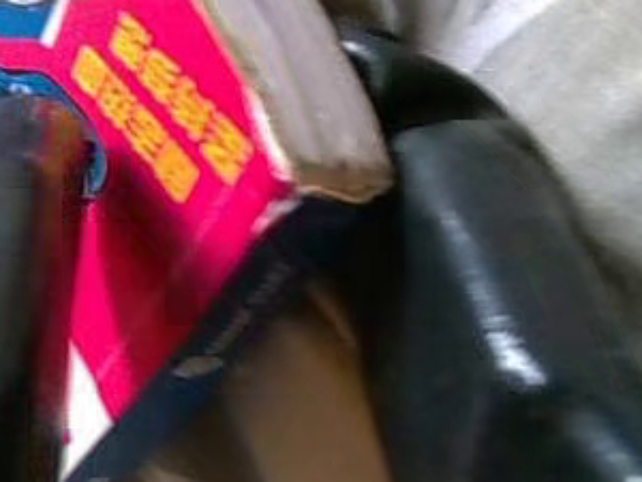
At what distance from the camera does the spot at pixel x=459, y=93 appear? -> 0.081 m
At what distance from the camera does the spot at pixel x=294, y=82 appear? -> 0.076 m
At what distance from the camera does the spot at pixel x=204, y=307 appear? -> 0.082 m
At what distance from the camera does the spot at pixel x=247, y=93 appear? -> 0.075 m
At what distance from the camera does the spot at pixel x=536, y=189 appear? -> 0.072 m
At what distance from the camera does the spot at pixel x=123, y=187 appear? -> 0.093 m
